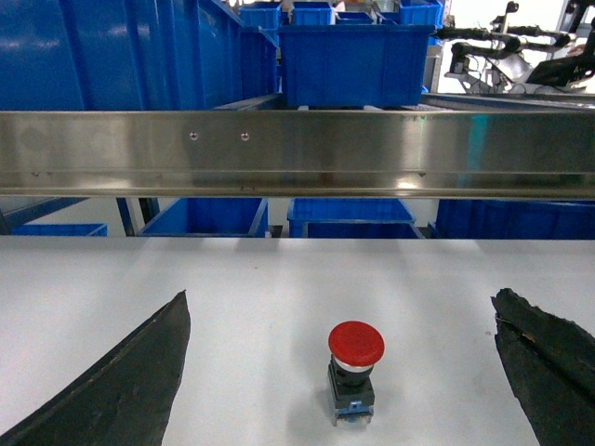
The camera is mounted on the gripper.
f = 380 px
When you look at this picture and think about how far things are from the camera, which would you say is nearer, the surface at [112, 34] or the surface at [504, 362]?
=> surface at [504, 362]
Find the depth of the surface at [540, 268]. Measure in m. Just the number.
=> 0.454
Give me the depth of the surface at [465, 274]. Measure in m. Just the number.
=> 0.441
